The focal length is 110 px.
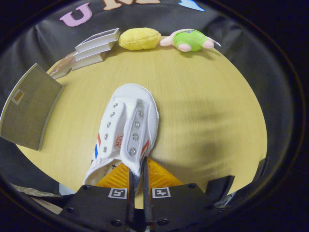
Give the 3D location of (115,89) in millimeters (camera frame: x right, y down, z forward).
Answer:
(-99, -80, 249)

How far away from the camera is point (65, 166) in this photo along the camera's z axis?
15.6 cm

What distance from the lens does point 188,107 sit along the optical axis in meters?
0.213

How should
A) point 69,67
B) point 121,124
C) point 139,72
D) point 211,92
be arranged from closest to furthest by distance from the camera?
point 121,124
point 211,92
point 139,72
point 69,67

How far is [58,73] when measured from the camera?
28.6 cm

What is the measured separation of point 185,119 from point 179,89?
3.36 inches

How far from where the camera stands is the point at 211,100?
0.219 meters

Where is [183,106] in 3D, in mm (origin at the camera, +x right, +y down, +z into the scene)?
(60, -23, 215)

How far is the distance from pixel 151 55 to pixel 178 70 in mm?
122

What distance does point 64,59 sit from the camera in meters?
0.357

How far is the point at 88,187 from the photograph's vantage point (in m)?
0.057

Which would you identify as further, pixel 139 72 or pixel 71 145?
pixel 139 72

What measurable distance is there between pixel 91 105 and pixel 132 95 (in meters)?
0.129

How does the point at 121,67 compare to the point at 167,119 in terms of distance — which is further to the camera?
the point at 121,67

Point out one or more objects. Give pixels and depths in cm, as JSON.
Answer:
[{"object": "wooden table", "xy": [205, 106], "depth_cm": 21.3}]

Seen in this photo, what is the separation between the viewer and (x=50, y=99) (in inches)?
8.67

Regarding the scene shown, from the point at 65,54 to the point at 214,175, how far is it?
48.06 inches

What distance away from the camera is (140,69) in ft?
0.907
